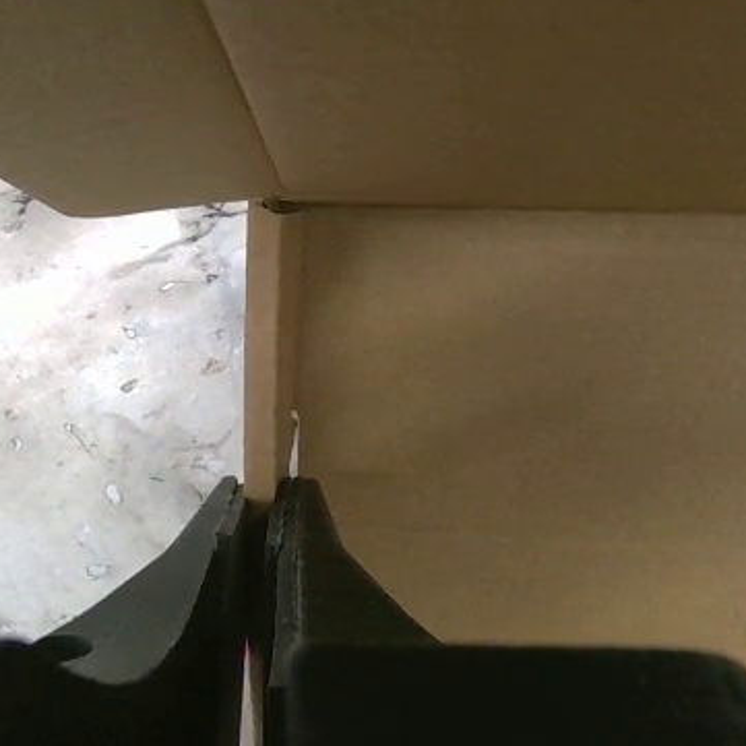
Query: Guess how far the cardboard sheet at column 594, row 428 is from the lens. In cm, please. Digits only.
Result: 15.7
Query: left/right distance from the fingertips to the cardboard sheet at column 594, row 428
In cm, please. Digits only. Use signs: + is left.
Result: -6.3
